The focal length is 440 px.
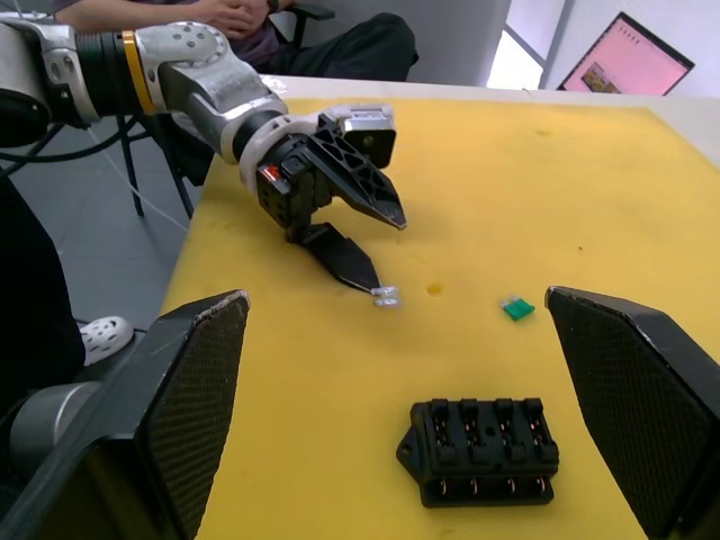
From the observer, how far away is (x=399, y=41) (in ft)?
3.055

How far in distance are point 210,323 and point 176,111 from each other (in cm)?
30.1

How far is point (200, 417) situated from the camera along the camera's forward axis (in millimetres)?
73

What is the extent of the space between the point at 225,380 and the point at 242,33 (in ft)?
3.584

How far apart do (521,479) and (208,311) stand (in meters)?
0.188

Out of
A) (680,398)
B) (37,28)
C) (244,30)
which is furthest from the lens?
(244,30)

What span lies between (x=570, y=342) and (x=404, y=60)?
96.7 centimetres

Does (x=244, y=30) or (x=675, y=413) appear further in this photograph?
(x=244, y=30)

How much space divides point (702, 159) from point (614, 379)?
546mm

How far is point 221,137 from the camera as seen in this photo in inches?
11.87

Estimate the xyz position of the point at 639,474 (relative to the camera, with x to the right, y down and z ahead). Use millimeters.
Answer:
(46, 34, 71)

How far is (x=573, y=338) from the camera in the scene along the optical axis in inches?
3.66

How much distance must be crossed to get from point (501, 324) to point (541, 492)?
0.349 ft

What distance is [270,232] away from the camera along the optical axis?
34.1cm

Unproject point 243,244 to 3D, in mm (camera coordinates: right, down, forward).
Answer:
(-86, -17, 328)

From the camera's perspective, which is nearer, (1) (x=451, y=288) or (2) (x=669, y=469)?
(2) (x=669, y=469)

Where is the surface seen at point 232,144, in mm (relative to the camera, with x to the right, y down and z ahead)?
(-88, -86, 307)

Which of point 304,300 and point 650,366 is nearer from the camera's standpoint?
point 650,366

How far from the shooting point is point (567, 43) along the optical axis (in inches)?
50.80

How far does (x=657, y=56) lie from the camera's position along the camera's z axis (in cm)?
92.0

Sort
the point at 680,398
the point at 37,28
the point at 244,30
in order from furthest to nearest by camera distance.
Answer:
the point at 244,30 → the point at 37,28 → the point at 680,398

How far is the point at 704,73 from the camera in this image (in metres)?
0.853

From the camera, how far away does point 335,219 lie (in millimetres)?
356
